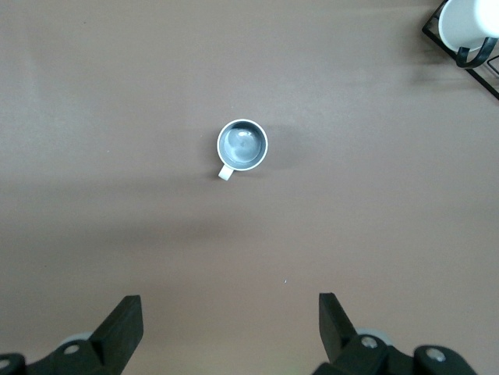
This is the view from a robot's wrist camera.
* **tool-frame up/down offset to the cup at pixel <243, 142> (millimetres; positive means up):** 99
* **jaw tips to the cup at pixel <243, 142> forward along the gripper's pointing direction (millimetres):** 427
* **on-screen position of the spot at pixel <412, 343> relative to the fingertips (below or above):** below
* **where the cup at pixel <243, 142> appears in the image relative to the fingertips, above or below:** above
